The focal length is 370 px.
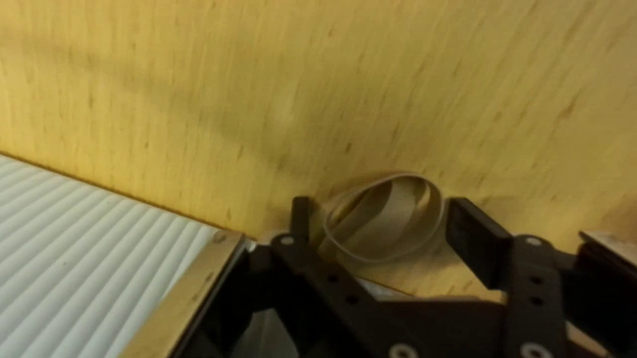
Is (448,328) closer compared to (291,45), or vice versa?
(448,328)

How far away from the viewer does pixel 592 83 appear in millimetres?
131

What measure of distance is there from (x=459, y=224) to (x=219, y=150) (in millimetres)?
105

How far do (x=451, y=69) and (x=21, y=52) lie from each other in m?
0.166

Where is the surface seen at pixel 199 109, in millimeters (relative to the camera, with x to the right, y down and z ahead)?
(-48, -29, 149)

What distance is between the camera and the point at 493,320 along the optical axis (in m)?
0.086

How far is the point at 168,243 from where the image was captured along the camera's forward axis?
0.154m

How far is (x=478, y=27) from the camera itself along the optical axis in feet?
0.413

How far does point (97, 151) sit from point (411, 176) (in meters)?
0.138

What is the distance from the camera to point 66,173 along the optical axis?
0.557 ft

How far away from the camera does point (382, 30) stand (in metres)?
0.129

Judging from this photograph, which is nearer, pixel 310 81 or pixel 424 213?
pixel 310 81

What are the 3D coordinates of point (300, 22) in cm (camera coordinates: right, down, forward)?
(-0.6, -5.6, 13.0)

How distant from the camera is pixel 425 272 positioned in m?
0.179

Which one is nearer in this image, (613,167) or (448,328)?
(448,328)

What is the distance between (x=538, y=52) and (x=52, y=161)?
8.11 inches

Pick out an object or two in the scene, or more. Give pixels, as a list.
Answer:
- wide rubber band (386, 219)

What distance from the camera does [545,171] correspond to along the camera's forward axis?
0.488 feet
